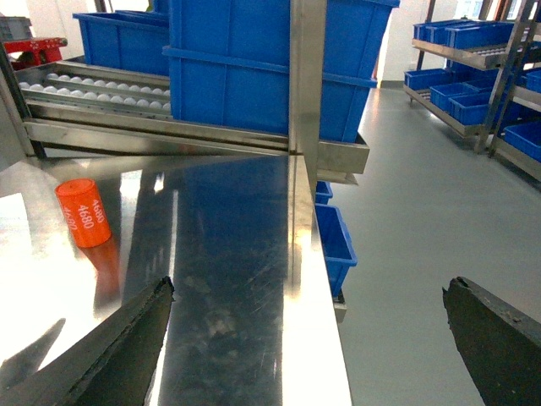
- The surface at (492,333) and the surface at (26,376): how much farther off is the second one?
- Around 219 millimetres.
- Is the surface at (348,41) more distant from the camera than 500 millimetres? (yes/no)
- Yes.
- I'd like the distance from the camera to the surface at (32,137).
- Around 734 millimetres.
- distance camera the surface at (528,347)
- Around 69 millimetres.
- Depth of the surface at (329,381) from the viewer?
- Around 295 millimetres.
